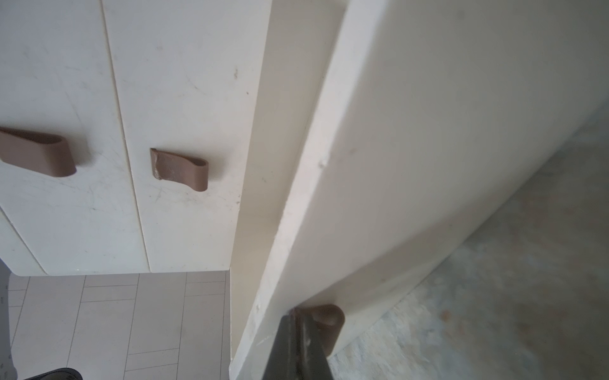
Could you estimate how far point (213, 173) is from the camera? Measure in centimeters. Maybe 18.2 centimeters.
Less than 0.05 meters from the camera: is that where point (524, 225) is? no
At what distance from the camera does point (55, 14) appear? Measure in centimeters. About 10.3 centimeters.
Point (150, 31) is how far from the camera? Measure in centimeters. It's roughly 11.1 centimeters from the lens.
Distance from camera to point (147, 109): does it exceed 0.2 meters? no
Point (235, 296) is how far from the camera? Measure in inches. That's 9.1 inches.
